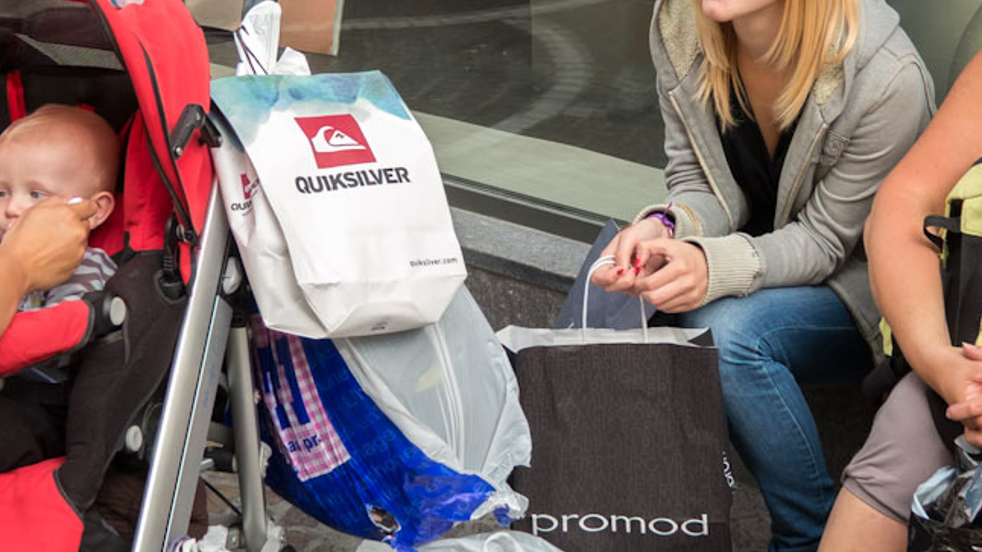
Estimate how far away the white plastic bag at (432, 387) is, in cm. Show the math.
Opposite edges: (411, 331), (518, 516)
Physical size ≈ 32.3 cm
Size in the image = √((518 − 411)² + (516 − 331)²) = 214 px
Focal length ≈ 2070 px
Depth = focal length × physical size ÷ size in the image = 2070 × 32.3 ÷ 214 = 312.4 cm
